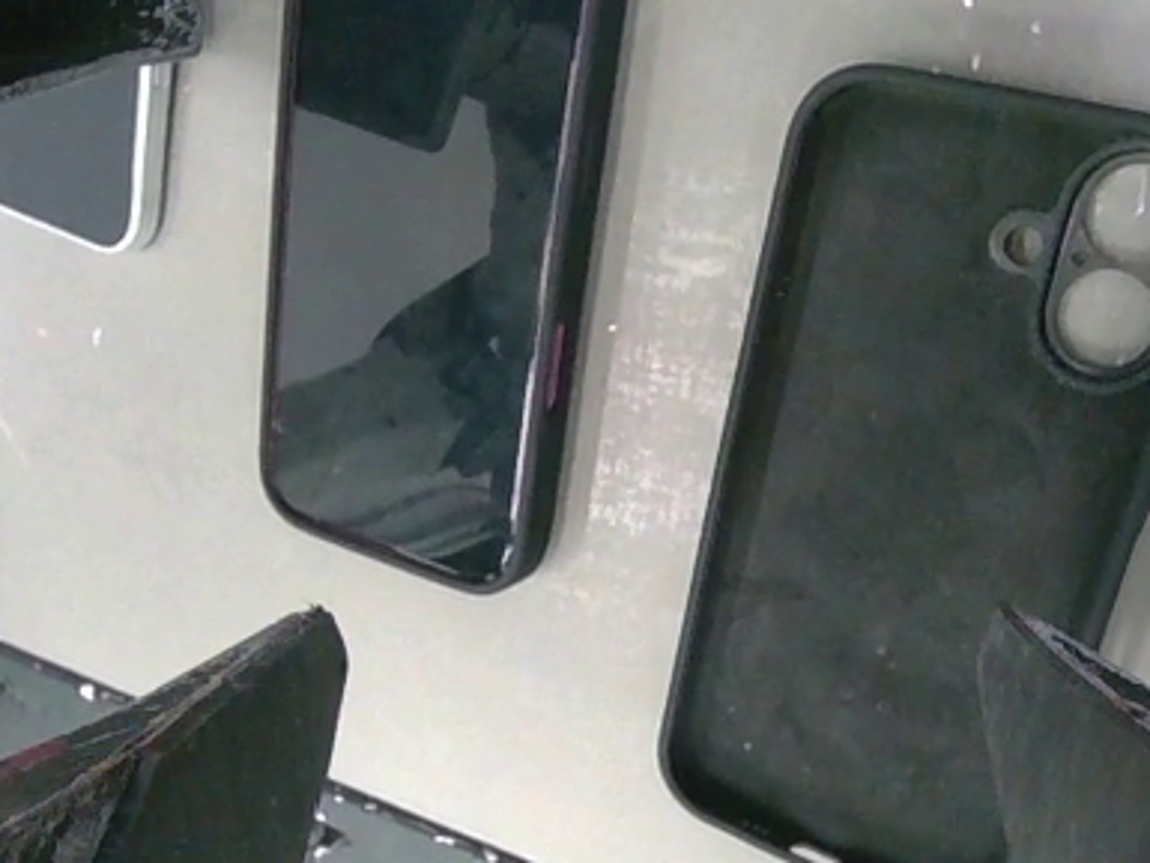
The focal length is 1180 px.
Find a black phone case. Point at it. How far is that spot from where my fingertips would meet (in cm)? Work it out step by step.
Where the fingertips would meet: pixel (660, 637), depth ≈ 14.9 cm
Black phone case: pixel (924, 476), depth ≈ 21.8 cm
Forward = object depth - fingertip depth = 21.8 - 14.9 = 6.9 cm
Right of the fingertips ≈ 4.7 cm
Down from the fingertips ≈ -2.1 cm
Straight-line distance = √(forward² + right² + down²) = √(6.9² + 4.7² + (-2.1)²) = 8.6 cm
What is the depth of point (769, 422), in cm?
22.8
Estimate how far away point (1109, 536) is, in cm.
20.7
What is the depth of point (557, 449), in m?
0.25
